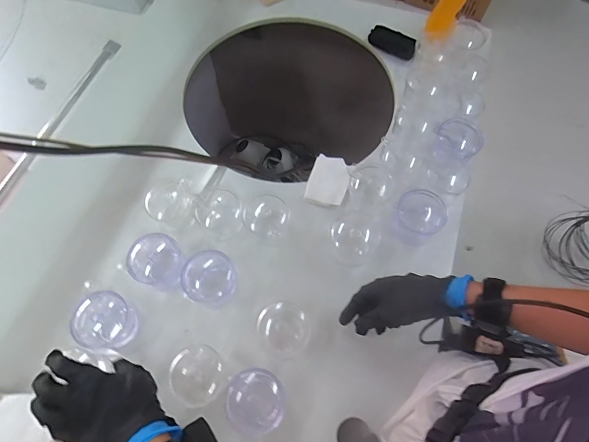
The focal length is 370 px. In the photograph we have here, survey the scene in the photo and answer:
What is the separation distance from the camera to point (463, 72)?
0.761 meters

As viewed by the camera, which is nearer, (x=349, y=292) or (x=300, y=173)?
(x=349, y=292)

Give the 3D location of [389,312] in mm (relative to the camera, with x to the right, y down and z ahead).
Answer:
(128, 123, 496)

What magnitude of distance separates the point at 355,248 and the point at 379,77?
1.938 feet

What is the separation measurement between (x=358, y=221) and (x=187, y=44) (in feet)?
2.633

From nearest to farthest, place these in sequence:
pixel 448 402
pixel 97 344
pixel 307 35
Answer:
pixel 448 402 → pixel 97 344 → pixel 307 35

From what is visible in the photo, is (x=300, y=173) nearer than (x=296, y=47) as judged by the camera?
No

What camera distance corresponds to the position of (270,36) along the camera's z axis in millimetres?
1048

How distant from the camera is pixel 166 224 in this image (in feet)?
2.144

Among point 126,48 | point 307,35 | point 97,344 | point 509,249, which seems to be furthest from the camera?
point 509,249

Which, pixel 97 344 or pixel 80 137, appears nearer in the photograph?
pixel 97 344

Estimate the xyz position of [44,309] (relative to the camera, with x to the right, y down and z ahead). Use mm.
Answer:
(-422, 149, 622)

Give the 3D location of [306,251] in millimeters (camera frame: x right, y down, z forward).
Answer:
(20, 54, 640)

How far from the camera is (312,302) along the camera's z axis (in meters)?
0.636

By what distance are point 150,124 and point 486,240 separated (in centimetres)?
133.1

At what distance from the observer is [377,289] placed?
1.684 feet

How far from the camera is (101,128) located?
130.3 cm

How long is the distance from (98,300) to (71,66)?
5.625 feet

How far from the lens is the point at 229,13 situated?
96.8cm

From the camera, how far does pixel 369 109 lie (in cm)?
115.0

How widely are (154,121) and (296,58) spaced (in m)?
0.538

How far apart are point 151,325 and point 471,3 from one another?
2.090 meters

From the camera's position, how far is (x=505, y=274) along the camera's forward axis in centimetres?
147.7
